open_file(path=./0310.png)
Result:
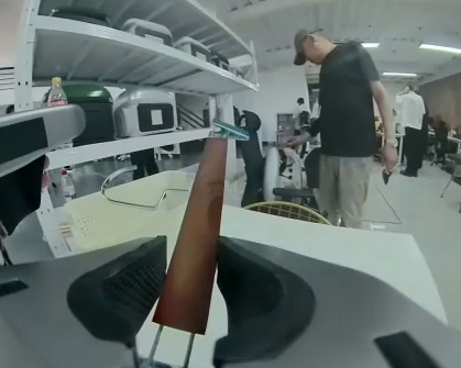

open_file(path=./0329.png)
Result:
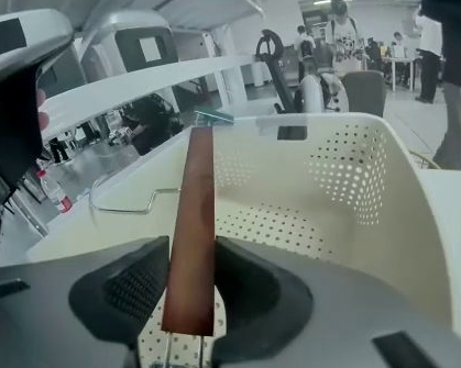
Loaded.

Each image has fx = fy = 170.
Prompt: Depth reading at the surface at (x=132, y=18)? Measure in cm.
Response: 29 centimetres.

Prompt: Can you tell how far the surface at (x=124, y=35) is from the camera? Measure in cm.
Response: 29 centimetres.

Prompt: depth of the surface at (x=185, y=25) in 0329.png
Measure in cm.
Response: 94 centimetres.

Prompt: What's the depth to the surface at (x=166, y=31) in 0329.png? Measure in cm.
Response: 40 centimetres.

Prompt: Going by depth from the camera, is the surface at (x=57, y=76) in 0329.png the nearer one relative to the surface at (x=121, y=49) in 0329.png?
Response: Yes.

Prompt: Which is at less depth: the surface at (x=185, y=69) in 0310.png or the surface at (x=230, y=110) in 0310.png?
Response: The surface at (x=185, y=69) in 0310.png.

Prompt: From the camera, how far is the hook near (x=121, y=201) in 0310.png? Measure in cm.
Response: 40 centimetres.

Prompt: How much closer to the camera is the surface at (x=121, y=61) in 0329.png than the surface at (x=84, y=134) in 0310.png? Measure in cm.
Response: 13 centimetres.

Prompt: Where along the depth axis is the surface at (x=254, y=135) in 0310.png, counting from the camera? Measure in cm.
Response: 129 centimetres.

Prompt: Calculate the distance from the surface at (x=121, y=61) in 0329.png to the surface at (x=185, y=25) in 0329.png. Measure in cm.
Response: 111 centimetres.

